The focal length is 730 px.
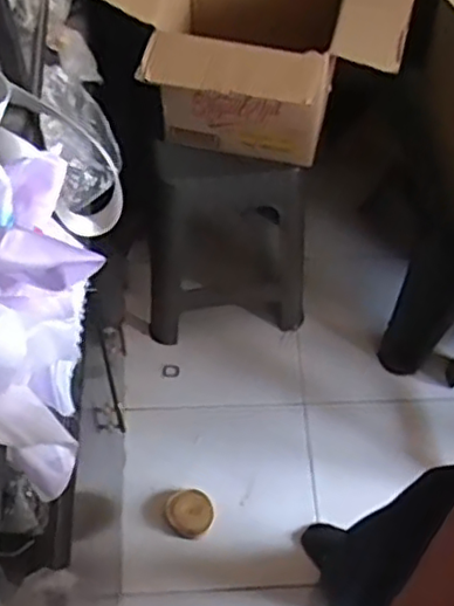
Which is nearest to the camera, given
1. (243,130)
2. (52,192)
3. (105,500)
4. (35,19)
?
(52,192)

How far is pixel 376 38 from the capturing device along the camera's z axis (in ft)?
3.72

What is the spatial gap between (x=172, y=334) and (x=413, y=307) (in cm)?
53.2

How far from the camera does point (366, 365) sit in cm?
159.9

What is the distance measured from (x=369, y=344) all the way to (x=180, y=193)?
58.0 cm

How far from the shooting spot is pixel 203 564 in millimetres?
1354

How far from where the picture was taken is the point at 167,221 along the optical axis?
141.0 cm

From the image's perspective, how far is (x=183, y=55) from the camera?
111.9 cm

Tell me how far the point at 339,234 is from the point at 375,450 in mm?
503

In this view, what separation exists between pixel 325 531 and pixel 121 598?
41.9 centimetres

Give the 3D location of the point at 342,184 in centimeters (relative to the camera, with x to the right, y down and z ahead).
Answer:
(29.9, -29.9, 193.2)

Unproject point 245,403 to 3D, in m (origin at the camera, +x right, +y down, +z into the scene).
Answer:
(0.040, 0.219, 1.555)

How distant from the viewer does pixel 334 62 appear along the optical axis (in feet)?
3.75

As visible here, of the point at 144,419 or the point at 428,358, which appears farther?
the point at 428,358

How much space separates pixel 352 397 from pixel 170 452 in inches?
16.25

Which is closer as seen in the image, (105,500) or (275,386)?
(105,500)

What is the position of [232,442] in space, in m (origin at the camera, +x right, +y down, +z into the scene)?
(0.011, 0.297, 1.505)

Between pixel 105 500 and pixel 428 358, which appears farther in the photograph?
pixel 428 358

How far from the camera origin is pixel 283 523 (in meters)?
1.42

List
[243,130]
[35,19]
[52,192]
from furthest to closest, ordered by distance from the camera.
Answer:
[243,130] > [35,19] > [52,192]

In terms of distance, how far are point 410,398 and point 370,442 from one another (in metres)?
0.14

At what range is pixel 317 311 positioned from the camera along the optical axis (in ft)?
5.50

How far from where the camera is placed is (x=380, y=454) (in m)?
1.49
